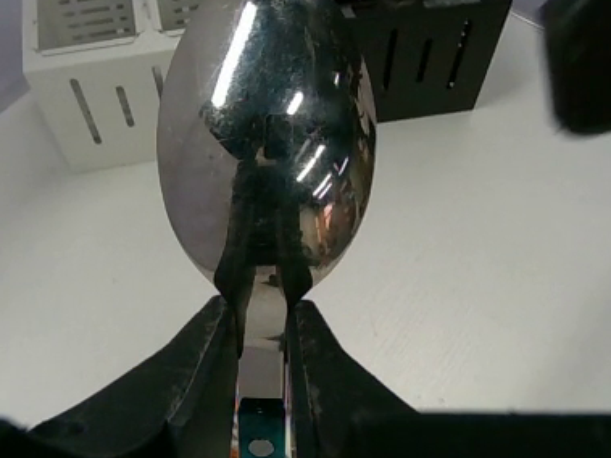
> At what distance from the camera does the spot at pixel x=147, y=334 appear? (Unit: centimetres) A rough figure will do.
48
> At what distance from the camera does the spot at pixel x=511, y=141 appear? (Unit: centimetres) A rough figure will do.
59
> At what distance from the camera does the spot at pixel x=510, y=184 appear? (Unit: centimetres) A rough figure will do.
56
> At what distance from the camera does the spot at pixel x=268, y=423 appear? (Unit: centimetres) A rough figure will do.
14
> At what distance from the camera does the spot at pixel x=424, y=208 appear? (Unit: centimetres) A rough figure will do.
55
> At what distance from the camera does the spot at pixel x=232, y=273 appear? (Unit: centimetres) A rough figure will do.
13
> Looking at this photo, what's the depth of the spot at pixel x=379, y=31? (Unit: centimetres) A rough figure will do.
50
